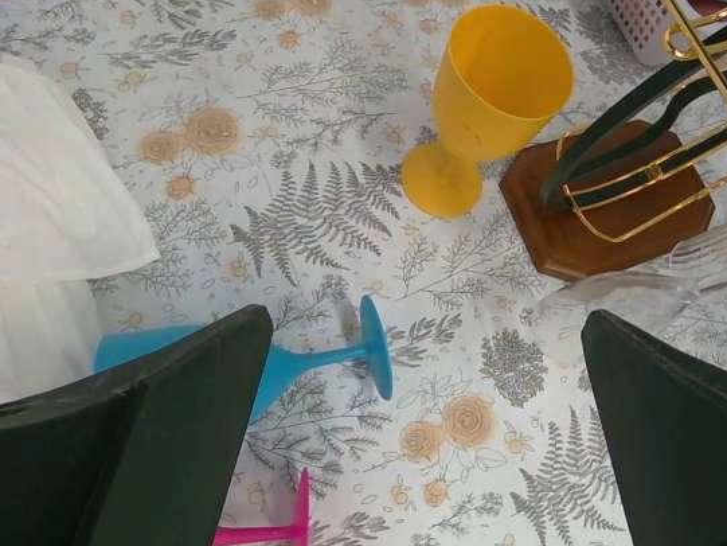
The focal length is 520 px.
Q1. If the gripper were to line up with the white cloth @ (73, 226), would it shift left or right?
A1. left

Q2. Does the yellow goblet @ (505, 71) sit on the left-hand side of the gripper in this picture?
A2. no

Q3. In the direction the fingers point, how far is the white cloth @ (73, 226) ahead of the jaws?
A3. 17 cm or so.

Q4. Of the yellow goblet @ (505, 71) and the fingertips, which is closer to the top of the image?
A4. The yellow goblet @ (505, 71) is nearer the top of the image than the fingertips.

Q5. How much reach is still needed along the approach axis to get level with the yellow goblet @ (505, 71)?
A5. Roughly 25 cm ahead of the tips.

